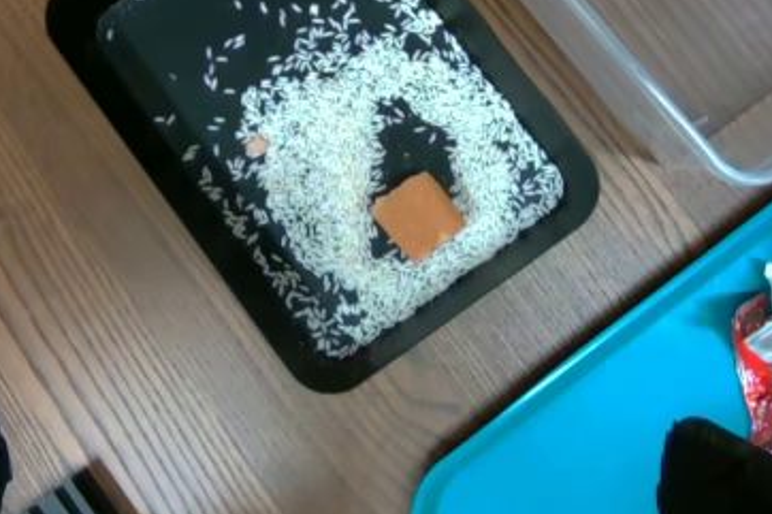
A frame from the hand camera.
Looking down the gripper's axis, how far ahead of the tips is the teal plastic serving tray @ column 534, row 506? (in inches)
Roughly 7.8 in.

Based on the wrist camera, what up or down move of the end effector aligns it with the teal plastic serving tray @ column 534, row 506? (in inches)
9.7 in down.

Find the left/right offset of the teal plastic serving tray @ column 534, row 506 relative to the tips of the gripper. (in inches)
4.3 in to the right.

